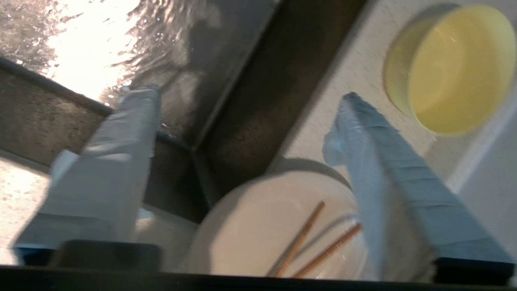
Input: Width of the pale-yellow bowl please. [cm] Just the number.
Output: 12.1
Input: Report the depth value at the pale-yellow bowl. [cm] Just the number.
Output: 32.3
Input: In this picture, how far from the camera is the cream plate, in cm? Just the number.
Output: 33.6
